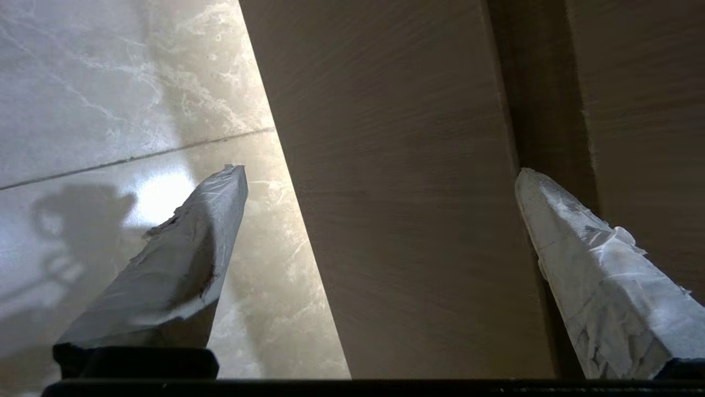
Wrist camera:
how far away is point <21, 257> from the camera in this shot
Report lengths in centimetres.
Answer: 41.2cm
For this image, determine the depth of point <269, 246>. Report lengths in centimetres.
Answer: 56.8cm
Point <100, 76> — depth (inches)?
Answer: 17.9in
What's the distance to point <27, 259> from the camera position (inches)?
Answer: 16.3in
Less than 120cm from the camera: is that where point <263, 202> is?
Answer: yes
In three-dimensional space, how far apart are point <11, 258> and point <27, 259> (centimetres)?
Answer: 1.4cm
